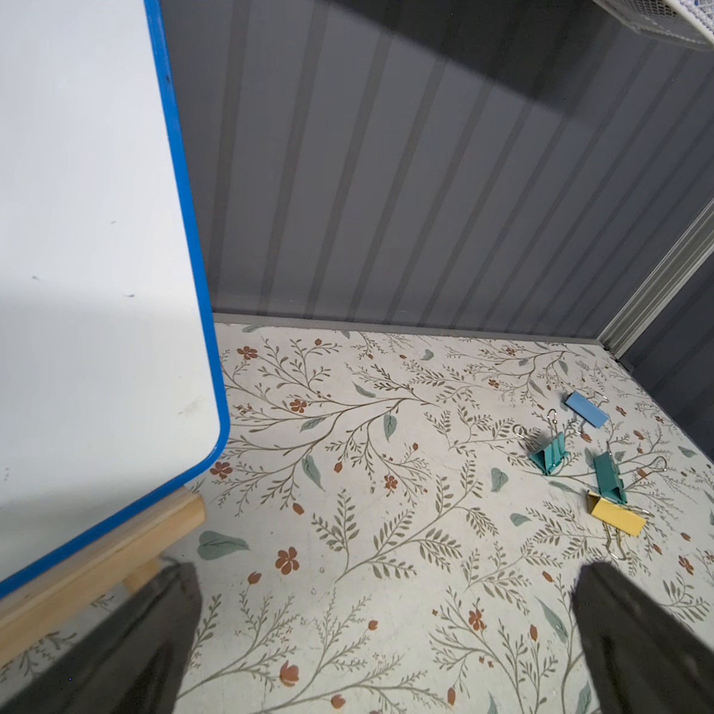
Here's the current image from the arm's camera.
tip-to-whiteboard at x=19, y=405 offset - 5.0 inches to the left / 0.4 inches up / 2.2 inches forward
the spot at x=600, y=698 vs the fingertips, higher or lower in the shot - lower
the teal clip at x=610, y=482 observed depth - 16.9 inches
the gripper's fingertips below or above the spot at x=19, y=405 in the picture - below
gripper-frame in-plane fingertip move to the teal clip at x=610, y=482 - 9.6 inches to the right / 8.6 inches down
